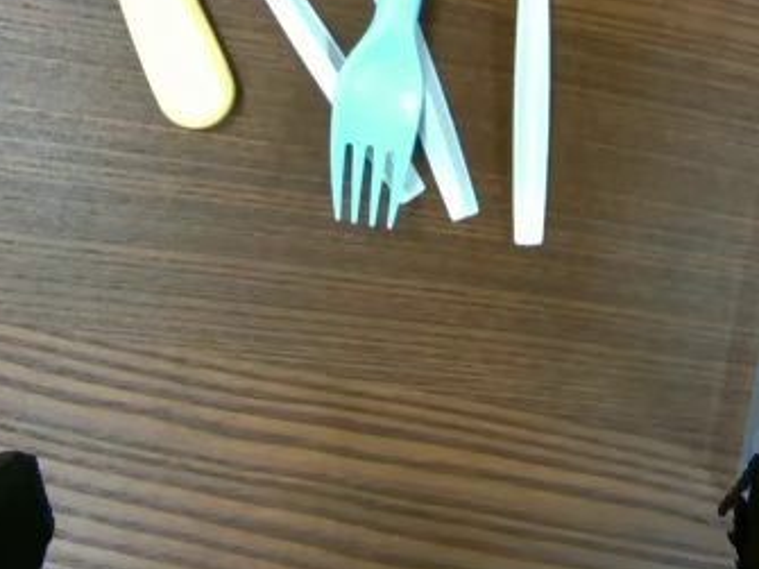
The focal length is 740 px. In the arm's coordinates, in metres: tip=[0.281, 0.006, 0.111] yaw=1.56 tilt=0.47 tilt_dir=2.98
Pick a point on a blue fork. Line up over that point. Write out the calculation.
Blue fork: at (381, 78)
Spot straight below the gripper: (363, 344)
Error right in the image: about 0.004 m
Error up in the image: about 0.076 m
Image right, in the arm's axes = (cos(yaw), sin(yaw)) = (cos(1.56), sin(1.56)) = (0.011, 1.000)
Image up, in the arm's axes = (-sin(yaw), cos(yaw)) = (-1.000, 0.011)
Move = error right * image right + error up * image up = 0.004 * (0.011, 1.000) + 0.076 * (-1.000, 0.011) = (-0.076, 0.005) m
New position = tip + move = (0.281, 0.006) + (-0.076, 0.005) = (0.205, 0.011) m
Distance to move = sqrt((-0.076)^2 + 0.005^2) = 0.076 m
Lined up before moving (within 0.02 m)? 0.076 >= 0.02, so no
